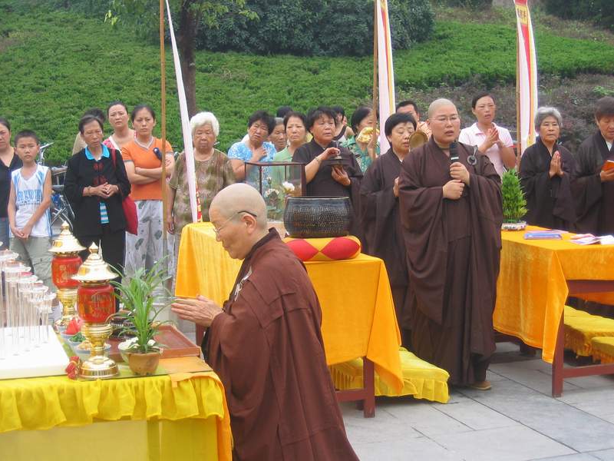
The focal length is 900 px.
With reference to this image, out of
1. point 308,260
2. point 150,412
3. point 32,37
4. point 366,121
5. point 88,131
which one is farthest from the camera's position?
point 32,37

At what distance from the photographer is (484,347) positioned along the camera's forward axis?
5.42 meters

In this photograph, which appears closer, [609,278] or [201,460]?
[201,460]

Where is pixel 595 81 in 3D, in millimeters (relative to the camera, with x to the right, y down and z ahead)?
(7555, -3913, 23503)

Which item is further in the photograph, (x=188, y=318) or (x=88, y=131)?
(x=88, y=131)

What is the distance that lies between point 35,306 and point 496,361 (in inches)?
149

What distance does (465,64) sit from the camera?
2389cm

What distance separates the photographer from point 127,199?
23.6 ft

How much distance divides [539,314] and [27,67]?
20.6 m

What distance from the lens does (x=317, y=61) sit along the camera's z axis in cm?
2450

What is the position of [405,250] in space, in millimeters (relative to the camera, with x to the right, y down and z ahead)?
(675, 139, 6133)

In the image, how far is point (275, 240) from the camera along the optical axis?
340 centimetres

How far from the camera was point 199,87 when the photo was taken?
71.1 ft

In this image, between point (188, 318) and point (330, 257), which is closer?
point (188, 318)

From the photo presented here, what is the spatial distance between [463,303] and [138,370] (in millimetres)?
2923

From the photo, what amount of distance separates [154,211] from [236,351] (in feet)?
15.9

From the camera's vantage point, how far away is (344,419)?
16.4 ft

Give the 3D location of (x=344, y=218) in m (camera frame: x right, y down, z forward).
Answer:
(0.21, -0.07, 4.95)

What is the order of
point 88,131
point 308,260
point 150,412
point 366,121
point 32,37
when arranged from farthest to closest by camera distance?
1. point 32,37
2. point 366,121
3. point 88,131
4. point 308,260
5. point 150,412

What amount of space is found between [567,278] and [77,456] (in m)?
3.27

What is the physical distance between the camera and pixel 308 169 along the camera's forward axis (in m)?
5.84

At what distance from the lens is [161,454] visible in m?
3.12

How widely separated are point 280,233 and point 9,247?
3.02 metres
